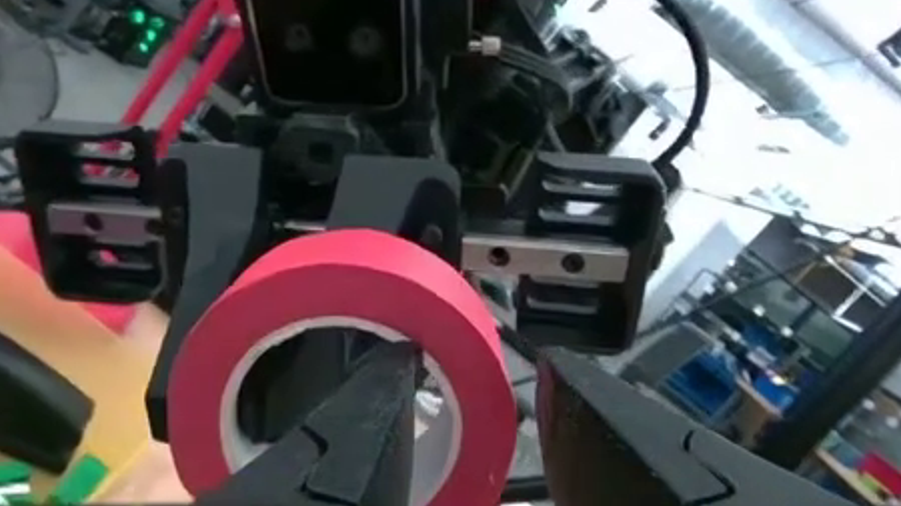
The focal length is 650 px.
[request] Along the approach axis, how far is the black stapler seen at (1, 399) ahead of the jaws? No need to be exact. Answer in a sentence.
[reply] The fingertips would draw even with the black stapler seen at (1, 399) after a forward move of 22 cm.
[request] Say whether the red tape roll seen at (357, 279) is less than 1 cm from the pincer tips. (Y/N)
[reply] N
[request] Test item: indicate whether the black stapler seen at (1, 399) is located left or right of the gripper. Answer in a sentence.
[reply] The black stapler seen at (1, 399) lies to the gripper's left.
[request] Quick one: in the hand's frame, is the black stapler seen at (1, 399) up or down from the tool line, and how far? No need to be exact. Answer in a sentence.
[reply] The up/down move of the end effector in its own frame that lines it up with the black stapler seen at (1, 399) is 15 cm down.
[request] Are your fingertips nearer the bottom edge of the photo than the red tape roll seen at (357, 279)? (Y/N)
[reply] Y.
